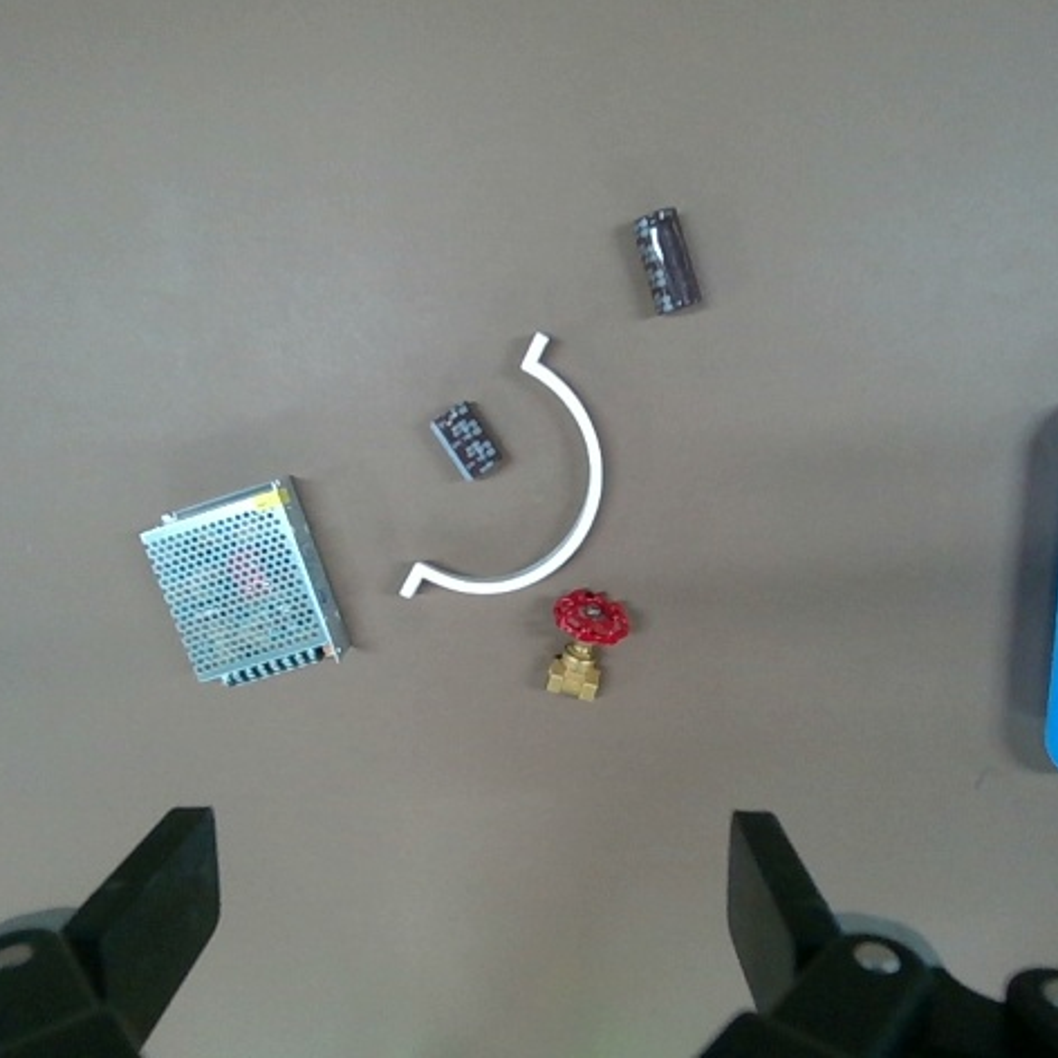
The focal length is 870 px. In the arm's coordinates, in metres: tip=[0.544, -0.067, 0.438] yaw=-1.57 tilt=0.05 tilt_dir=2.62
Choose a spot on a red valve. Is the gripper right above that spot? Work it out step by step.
Red valve: at (588, 615)
Where the gripper would land: (530, 532)
Gap right in the picture ≈ 0.039 m
Gap up in the picture ≈ -0.052 m
Picture right, in the arm's axes = (cos(yaw), sin(yaw)) = (cos(-1.57), sin(-1.57)) = (0.001, -1.000)
Picture up, in the arm's axes = (-sin(yaw), cos(yaw)) = (1.000, 0.001)
Move = gap right · picture right + gap up · picture up = 0.039 · (0.001, -1.000) + (-0.052) · (1.000, 0.001) = (-0.052, -0.039) m
Goal = tip + move = (0.544, -0.067) + (-0.052, -0.039) = (0.492, -0.106) m
Distance to move = √((-0.052)² + (-0.039)²) = 0.065 m
Lined up (within 0.02 m)? 0.065 ≥ 0.02, so no
